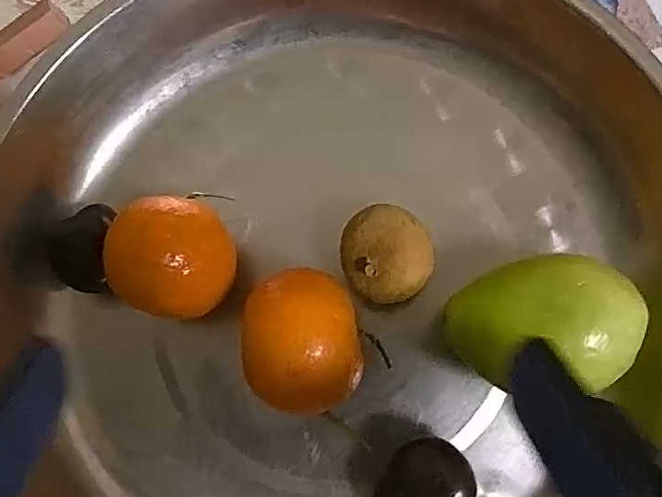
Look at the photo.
Counting pixel columns from the left edge, does the orange seen at (167, 249) come before the middle column?
[A] no
[B] yes
Answer:
[B] yes
If the arm adds an item to the left end of the row formed by the dark fruit seen at (424, 491) and the orange seen at (167, 249), which one does it go next to, the dark fruit seen at (424, 491) or the orange seen at (167, 249)?
[A] the dark fruit
[B] the orange
Answer:
[B] the orange
If you stood facing the lens, would the dark fruit seen at (424, 491) be on your right compared to the large green fruit seen at (571, 302)?
[A] no
[B] yes
Answer:
[B] yes
